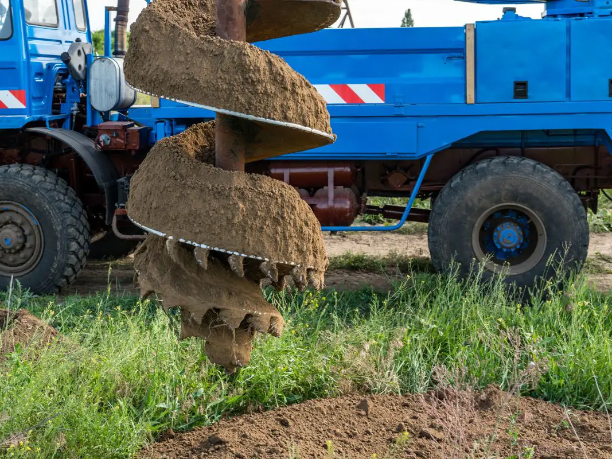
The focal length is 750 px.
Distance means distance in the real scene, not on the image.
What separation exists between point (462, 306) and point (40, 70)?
13.5 feet

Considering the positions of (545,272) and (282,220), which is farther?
(545,272)

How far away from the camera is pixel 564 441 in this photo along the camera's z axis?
10.3ft

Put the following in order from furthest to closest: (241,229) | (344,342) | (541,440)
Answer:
(344,342), (541,440), (241,229)

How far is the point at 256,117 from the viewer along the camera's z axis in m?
2.42

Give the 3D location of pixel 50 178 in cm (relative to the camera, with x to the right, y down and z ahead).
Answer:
(-206, -41, 602)

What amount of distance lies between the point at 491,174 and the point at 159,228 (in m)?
3.58

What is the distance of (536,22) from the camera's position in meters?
5.51

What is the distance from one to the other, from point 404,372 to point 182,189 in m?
1.76

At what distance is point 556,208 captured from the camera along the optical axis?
18.0ft

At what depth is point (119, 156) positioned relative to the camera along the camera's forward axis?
6.35 meters

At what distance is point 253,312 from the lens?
8.55ft

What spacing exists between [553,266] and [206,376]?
2991 mm

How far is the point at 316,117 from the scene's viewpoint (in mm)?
2596

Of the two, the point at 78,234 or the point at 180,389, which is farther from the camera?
the point at 78,234

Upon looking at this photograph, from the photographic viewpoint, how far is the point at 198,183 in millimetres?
2498

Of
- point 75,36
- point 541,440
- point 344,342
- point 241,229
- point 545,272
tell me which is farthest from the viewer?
point 75,36

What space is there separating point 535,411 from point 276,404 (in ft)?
3.87

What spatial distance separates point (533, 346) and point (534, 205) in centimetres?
190

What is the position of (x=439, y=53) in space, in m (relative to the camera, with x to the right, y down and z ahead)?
(1.01, -1.33, 5.66)

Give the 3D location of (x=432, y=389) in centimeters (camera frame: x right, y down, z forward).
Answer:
(61, 78, 362)

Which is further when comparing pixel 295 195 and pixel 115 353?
pixel 115 353

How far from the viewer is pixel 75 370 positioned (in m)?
3.49
